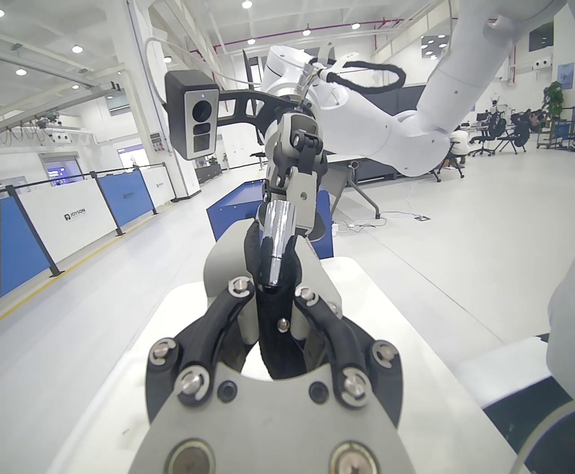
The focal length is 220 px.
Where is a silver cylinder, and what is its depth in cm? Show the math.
Position in the image: (280, 212)
Endpoints: (271, 285), (283, 200)
Size in pixels = sqrt((283 - 271)^2 + (285 - 200)^2) = 86 px
True size ≈ 4.8 cm
Distance from the camera = focal length * true size / size in pixels = 220 * 4.8 / 86 = 12.3 cm
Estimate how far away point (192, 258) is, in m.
2.424
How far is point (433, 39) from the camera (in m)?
5.169
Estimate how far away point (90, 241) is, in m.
3.340
